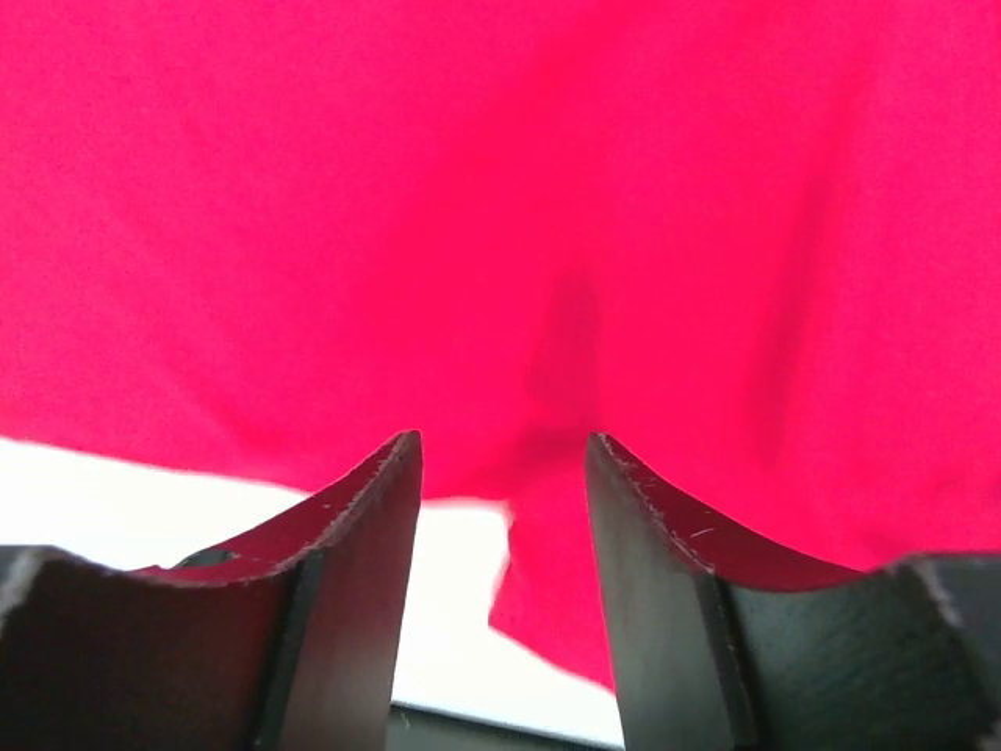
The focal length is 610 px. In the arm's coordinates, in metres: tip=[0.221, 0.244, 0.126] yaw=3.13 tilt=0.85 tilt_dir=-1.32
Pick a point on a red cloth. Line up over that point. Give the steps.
Red cloth: pixel (307, 227)
Spot straight below the gripper: (578, 400)
Gap right in the image ≈ -0.122 m
Gap up in the image ≈ 0.076 m
Image right, in the arm's axes = (cos(yaw), sin(yaw)) = (cos(3.13), sin(3.13)) = (-1.000, 0.012)
Image up, in the arm's axes = (-sin(yaw), cos(yaw)) = (-0.012, -1.000)
Move = gap right · image right + gap up · image up = -0.122 · (-1.000, 0.012) + 0.076 · (-0.012, -1.000) = (0.121, -0.077) m
New position = tip + move = (0.221, 0.244) + (0.121, -0.077) = (0.342, 0.167) m
Length of the move = √(0.121² + (-0.077)²) = 0.143 m
Lined up already (within 0.02 m)? 0.143 ≥ 0.02, so no
